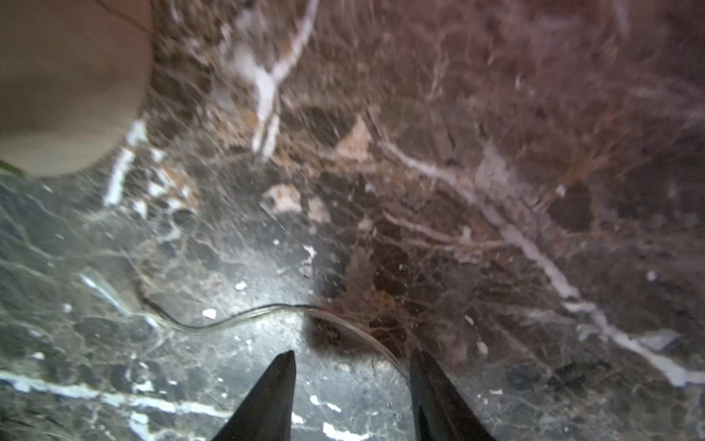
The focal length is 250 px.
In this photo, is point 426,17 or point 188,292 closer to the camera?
point 426,17

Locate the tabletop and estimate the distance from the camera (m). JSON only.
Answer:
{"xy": [496, 171], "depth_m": 0.094}

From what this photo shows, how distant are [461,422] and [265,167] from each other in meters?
0.100

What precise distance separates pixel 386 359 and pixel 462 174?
0.256ft

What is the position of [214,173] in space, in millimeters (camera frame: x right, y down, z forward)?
(-56, -21, 102)

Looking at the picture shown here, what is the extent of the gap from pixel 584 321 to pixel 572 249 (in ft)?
0.092

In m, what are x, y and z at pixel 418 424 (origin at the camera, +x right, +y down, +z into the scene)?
(0.024, 0.063, 0.085)

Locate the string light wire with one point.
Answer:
[228, 324]

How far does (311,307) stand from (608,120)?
13.0cm

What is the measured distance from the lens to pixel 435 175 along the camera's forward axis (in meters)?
0.096

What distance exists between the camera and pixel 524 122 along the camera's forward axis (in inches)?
3.57

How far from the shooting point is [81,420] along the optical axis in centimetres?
12.4

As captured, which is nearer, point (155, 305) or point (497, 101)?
point (497, 101)

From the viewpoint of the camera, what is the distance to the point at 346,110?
0.095 m

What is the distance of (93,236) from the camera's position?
111mm

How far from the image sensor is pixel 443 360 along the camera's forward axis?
0.105 meters

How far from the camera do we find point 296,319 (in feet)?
0.353

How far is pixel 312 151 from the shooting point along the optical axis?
9.8cm
